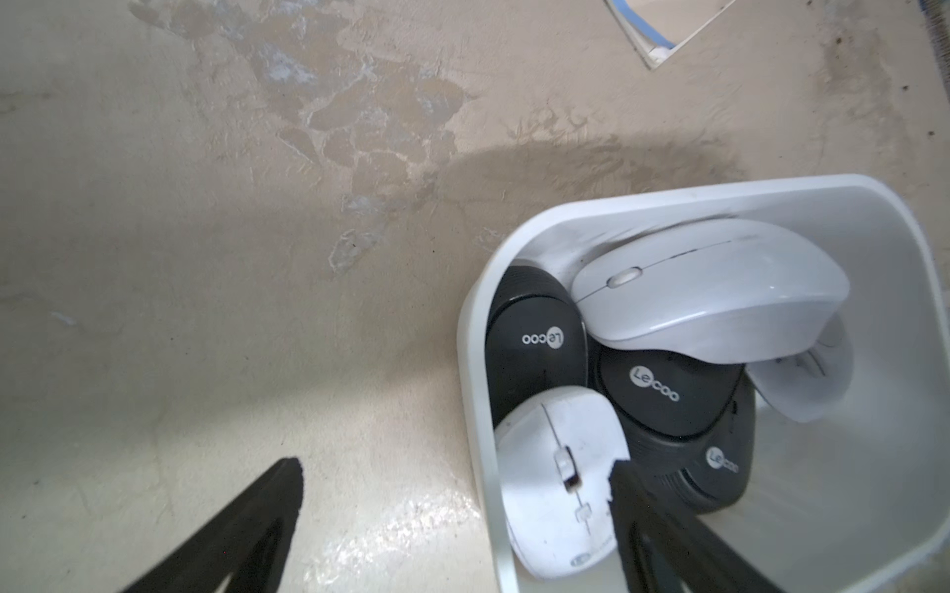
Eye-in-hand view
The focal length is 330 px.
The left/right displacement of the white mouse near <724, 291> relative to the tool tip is 107 mm right.
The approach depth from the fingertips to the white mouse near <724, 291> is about 57 mm.
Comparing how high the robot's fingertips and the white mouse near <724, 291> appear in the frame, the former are lower.
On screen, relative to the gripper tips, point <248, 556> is lower.
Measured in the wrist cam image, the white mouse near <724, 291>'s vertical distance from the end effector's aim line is 26 mm up.
